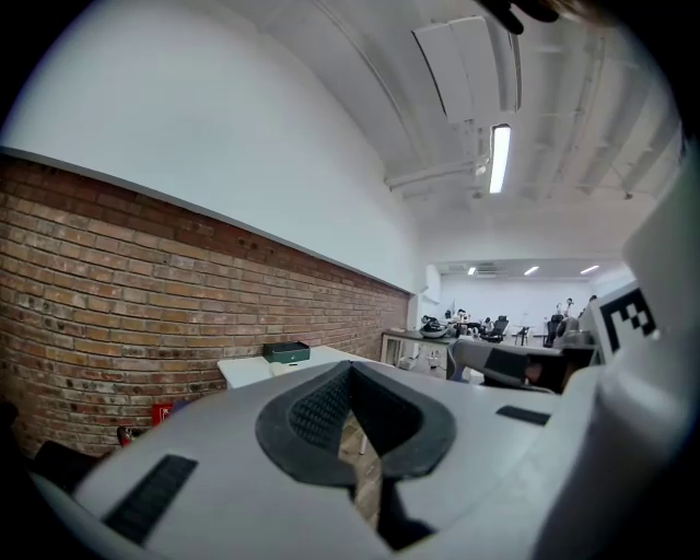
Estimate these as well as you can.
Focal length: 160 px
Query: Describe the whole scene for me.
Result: The view looks out over a pale gripper with black textured pads into a large indoor workspace. A wall on the left is brick below and plain white above, with a white table standing near it. Further back, under a white ceiling with strip lights, there are desks and dark chairs.
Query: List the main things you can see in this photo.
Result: Gripper, brick wall, white table, dark green box, ceiling lights, office chairs
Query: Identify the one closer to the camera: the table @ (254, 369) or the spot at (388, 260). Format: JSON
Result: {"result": "table @ (254, 369)"}
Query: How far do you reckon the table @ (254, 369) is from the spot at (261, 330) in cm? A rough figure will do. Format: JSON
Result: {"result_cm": 24}
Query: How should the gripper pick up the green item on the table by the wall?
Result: Open the jaws wide enough, grip it gently by two opposite sides, and keep it level as it is lifted.
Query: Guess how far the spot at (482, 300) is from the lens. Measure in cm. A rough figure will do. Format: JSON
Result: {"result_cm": 588}
